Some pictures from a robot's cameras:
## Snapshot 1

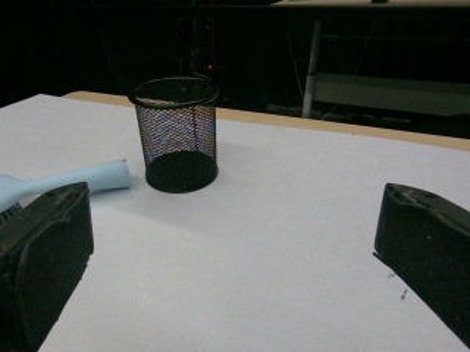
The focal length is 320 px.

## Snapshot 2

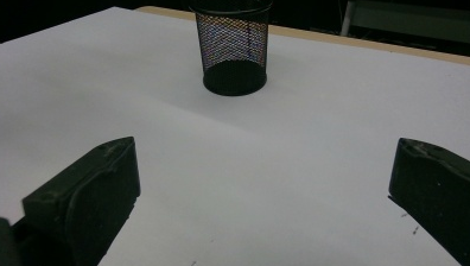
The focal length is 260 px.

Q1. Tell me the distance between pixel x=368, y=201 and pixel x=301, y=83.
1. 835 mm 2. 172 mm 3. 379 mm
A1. 2

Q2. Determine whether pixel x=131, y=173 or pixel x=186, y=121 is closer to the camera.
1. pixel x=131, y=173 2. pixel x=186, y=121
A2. 1

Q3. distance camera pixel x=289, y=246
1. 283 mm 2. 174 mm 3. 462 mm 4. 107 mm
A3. 2

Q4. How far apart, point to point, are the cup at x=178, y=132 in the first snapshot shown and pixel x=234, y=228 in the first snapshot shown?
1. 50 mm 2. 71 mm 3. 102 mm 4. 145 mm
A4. 3

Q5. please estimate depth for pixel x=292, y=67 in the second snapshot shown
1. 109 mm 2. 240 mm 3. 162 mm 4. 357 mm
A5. 4

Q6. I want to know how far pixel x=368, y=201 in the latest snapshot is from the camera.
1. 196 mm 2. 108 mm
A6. 1

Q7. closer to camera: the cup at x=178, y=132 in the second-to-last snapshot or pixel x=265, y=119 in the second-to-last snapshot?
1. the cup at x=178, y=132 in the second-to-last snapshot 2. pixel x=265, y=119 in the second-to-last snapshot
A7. 1

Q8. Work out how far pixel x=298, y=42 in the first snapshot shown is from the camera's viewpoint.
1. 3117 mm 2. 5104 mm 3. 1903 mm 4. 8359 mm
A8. 3

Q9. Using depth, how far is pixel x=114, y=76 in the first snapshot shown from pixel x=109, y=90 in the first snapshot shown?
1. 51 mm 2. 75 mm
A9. 2

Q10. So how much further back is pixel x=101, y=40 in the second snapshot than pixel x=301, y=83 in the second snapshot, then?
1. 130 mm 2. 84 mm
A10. 1

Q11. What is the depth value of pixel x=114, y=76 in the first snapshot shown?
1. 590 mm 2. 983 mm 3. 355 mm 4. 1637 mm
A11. 4

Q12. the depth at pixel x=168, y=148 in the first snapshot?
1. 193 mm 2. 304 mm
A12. 2

